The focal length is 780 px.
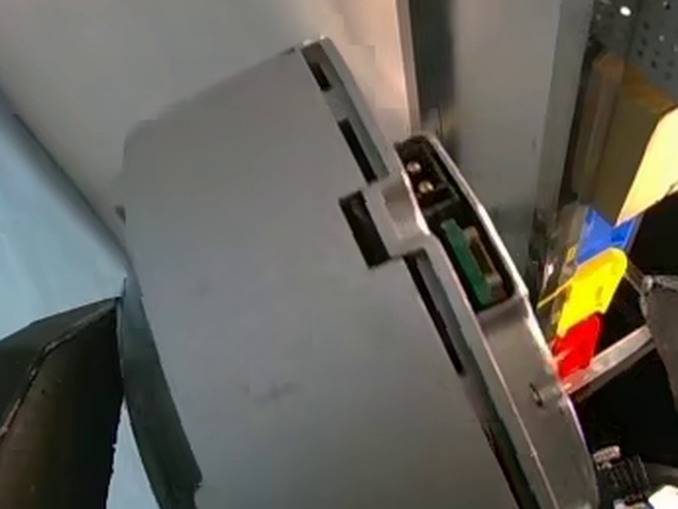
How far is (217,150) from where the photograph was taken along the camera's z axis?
0.301 ft

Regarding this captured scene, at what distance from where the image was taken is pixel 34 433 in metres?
0.07

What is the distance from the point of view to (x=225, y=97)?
0.322 ft

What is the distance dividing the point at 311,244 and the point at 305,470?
23 millimetres

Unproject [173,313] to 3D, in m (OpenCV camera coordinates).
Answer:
(-0.017, 0.006, 0.082)

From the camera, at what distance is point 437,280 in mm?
81

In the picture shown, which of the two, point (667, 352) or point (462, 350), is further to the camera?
point (667, 352)

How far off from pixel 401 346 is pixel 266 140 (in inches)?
1.19

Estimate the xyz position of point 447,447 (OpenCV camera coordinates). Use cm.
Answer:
(1.0, 1.7, 7.2)

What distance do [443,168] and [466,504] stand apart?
5.1cm

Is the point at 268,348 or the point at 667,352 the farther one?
the point at 667,352

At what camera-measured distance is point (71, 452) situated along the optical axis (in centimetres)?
8.1

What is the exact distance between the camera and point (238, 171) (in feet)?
0.29

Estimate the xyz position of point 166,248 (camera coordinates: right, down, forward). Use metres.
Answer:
(-0.019, -0.001, 0.086)

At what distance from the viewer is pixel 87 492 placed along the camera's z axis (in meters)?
0.08

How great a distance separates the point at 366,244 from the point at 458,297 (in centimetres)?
1.1

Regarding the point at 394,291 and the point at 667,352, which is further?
the point at 667,352

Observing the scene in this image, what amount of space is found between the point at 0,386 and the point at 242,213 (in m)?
0.03

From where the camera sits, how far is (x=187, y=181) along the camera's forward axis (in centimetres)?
9.0

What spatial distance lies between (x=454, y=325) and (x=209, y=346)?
2.5cm

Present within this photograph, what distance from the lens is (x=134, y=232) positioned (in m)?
0.09
